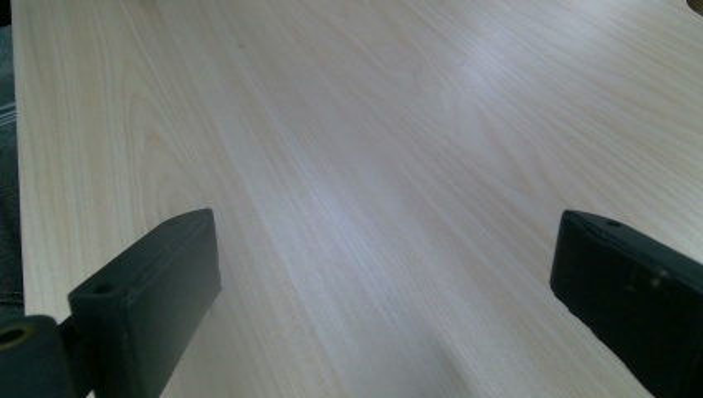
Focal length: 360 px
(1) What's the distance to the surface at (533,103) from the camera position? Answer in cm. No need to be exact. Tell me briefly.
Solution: Around 23 centimeters.
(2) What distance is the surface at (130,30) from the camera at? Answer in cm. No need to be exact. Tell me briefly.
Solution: Maybe 28 centimeters.
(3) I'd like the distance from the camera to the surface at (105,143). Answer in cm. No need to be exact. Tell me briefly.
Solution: Roughly 21 centimeters.
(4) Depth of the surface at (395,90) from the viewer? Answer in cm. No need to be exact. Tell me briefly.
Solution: I'd say 24 centimeters.
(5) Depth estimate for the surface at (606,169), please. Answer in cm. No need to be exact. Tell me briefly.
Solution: It's about 20 centimeters away.
